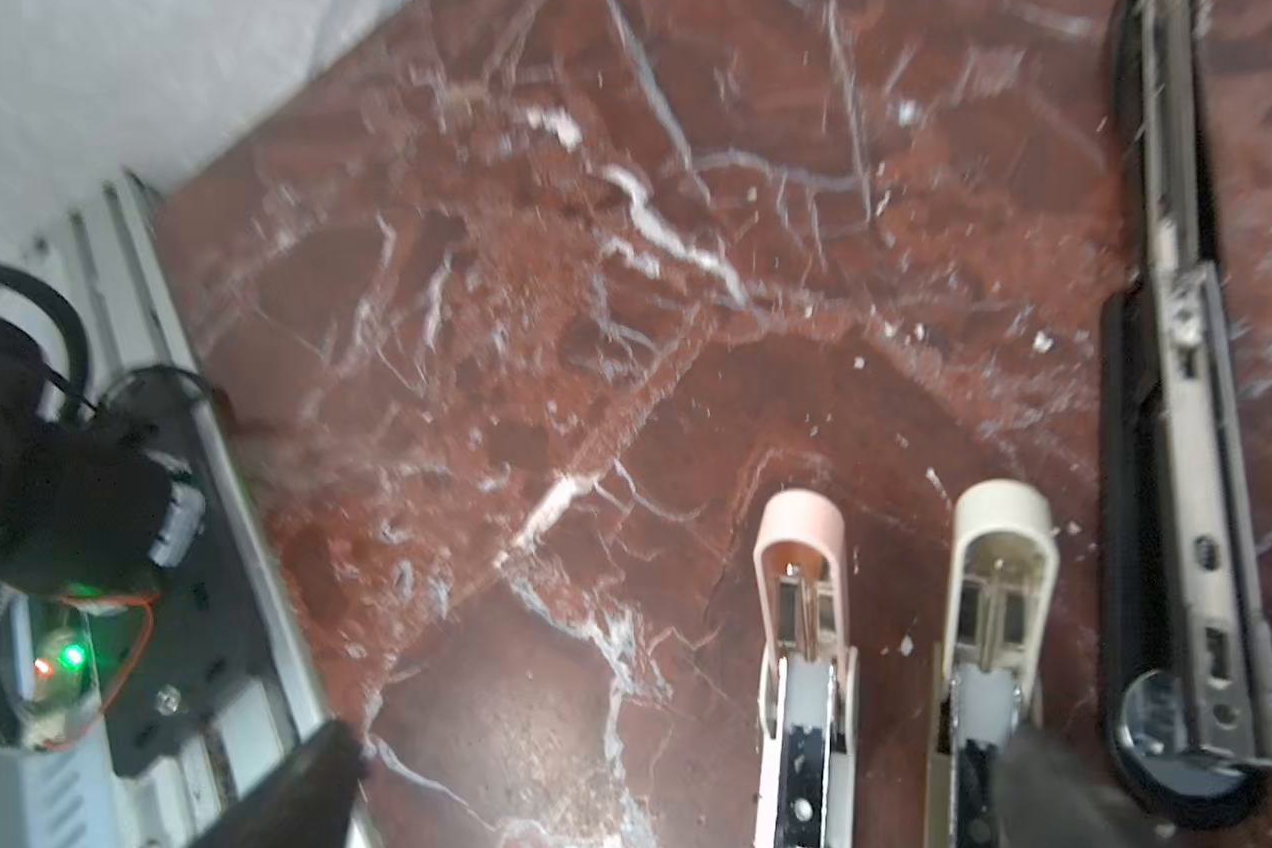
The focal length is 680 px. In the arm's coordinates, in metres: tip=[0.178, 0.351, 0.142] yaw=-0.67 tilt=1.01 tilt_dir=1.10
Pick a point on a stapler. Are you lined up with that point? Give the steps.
Stapler: at (809, 664)
Going straight down, the gripper lands at: (790, 760)
Error right in the image ≈ 0.008 m
Error up in the image ≈ 0.023 m
Image right, in the arm's axes = (cos(yaw), sin(yaw)) = (cos(-0.67), sin(-0.67)) = (0.784, -0.621)
Image up, in the arm's axes = (-sin(yaw), cos(yaw)) = (0.621, 0.784)
Move = error right × image right + error up × image up = 0.008 × (0.784, -0.621) + 0.023 × (0.621, 0.784) = (0.021, 0.013) m
New position = tip + move = (0.178, 0.351) + (0.021, 0.013) = (0.199, 0.364) m
Distance to move = √(0.021² + 0.013²) = 0.025 m
Lined up (within 0.02 m)? 0.025 ≥ 0.02, so no
